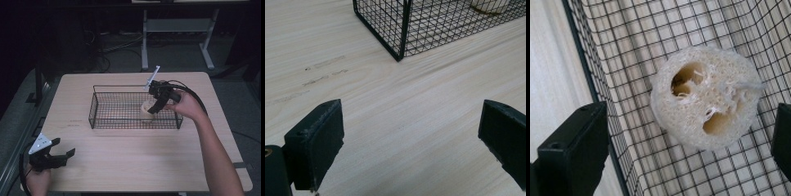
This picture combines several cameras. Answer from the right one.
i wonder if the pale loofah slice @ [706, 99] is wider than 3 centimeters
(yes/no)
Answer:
yes
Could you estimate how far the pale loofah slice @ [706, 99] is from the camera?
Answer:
The depth is 14.1 centimeters.
